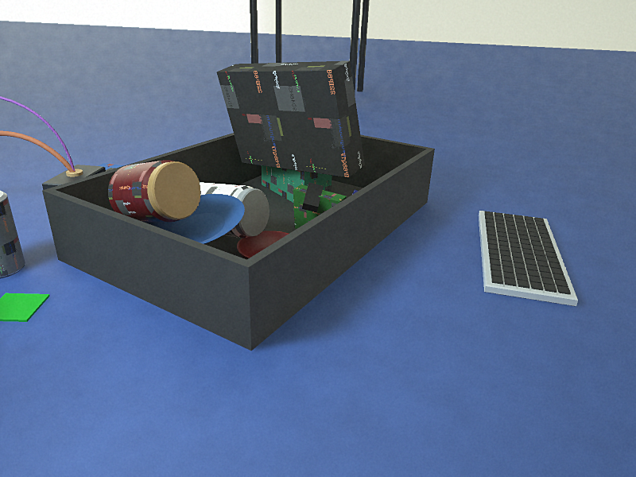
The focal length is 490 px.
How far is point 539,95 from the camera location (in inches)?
91.20

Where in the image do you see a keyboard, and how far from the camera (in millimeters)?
[523, 259], 823 millimeters

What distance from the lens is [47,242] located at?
2.792 ft

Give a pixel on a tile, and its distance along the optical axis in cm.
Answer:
[20, 306], 67.7 cm

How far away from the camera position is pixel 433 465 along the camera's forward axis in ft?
1.554

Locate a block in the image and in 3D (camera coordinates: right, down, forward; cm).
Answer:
[312, 197], at (-0.9, -7.1, 85.8)

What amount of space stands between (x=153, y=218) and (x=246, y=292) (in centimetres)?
19.7

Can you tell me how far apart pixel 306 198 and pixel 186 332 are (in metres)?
0.324

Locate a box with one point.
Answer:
(295,115)

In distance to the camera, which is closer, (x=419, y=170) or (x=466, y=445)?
(x=466, y=445)

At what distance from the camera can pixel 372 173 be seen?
110.5 centimetres

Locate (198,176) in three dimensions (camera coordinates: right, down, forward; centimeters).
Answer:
(-24.3, -12.7, 100.4)

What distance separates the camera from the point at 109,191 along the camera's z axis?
0.709 meters

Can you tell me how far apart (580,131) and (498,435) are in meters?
1.500

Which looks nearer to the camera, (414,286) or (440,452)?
(440,452)

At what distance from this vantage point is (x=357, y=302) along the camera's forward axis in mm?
718

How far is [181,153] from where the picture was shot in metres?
0.950

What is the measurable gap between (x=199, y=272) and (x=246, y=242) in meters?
0.219

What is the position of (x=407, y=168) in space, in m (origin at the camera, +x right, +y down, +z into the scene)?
(0.165, -0.130, 0.912)

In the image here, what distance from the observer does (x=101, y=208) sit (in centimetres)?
69.3

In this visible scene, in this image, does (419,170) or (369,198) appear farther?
(419,170)
